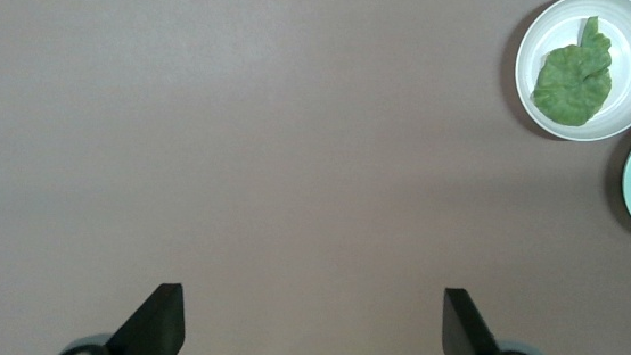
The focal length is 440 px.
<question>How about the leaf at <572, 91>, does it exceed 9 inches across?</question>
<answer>No.</answer>
